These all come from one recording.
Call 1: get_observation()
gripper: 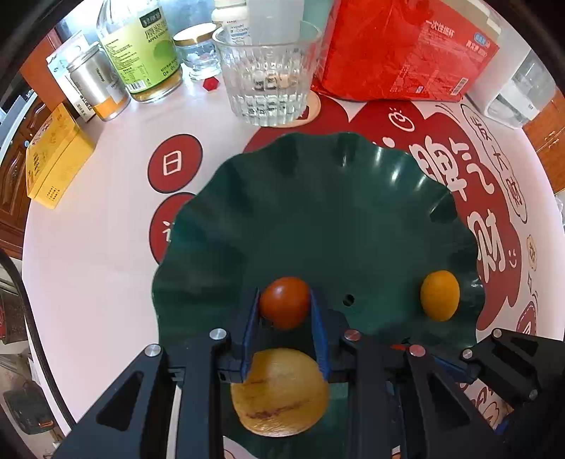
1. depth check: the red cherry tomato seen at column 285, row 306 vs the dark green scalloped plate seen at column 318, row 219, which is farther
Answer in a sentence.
Comparing the dark green scalloped plate seen at column 318, row 219 and the red cherry tomato seen at column 285, row 306, the more distant object is the dark green scalloped plate.
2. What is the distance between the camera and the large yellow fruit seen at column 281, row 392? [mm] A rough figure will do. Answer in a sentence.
Looking through the camera, the large yellow fruit seen at column 281, row 392 is about 77 mm away.
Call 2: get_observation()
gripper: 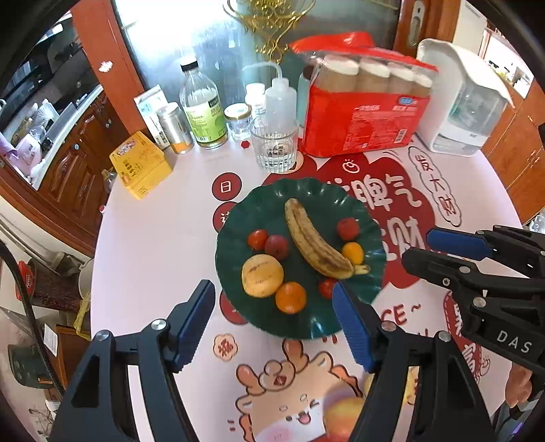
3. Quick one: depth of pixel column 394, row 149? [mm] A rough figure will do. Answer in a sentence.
From the lens, pixel column 394, row 149 is about 393 mm away.
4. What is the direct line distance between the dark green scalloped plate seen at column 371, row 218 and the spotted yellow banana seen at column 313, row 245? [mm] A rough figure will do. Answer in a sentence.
The dark green scalloped plate seen at column 371, row 218 and the spotted yellow banana seen at column 313, row 245 are 111 mm apart.
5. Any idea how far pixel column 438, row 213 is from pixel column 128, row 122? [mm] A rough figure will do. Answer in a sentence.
From pixel column 438, row 213 to pixel column 128, row 122 it is 720 mm.
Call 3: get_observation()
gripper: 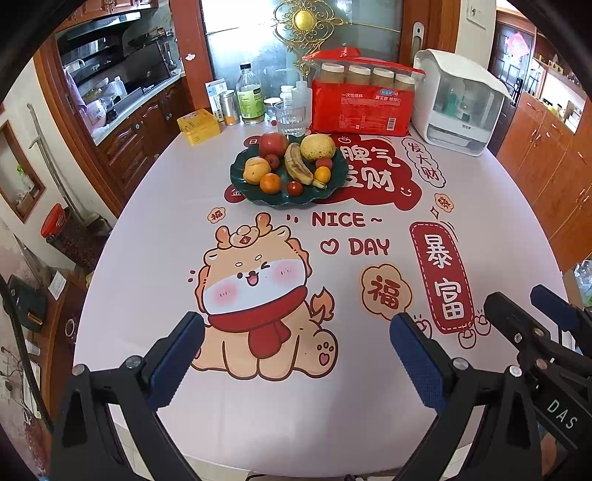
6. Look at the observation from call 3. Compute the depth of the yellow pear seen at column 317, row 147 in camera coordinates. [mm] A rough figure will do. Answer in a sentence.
The yellow pear seen at column 317, row 147 sits 417 mm from the camera.
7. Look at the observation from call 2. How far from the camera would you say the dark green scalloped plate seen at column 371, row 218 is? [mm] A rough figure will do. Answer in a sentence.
The dark green scalloped plate seen at column 371, row 218 appears at a camera distance of 293 mm.
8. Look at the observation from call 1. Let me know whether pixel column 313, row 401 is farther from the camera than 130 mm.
Nope
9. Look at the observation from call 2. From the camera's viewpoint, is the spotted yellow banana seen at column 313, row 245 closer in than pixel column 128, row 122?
Yep
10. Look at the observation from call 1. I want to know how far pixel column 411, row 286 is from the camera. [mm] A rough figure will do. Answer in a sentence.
Looking through the camera, pixel column 411, row 286 is about 136 mm away.
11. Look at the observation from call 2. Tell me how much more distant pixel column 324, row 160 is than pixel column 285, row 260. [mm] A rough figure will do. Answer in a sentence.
Pixel column 324, row 160 is farther from the camera than pixel column 285, row 260 by 89 mm.
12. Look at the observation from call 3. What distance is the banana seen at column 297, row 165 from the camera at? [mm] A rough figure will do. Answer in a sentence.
The distance between the lens and the banana seen at column 297, row 165 is 406 mm.
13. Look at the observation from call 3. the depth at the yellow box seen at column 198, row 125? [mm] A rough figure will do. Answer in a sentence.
The estimated depth of the yellow box seen at column 198, row 125 from the camera is 544 mm.
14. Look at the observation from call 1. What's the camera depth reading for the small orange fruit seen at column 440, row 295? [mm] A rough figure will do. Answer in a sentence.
The picture puts the small orange fruit seen at column 440, row 295 at a depth of 112 mm.
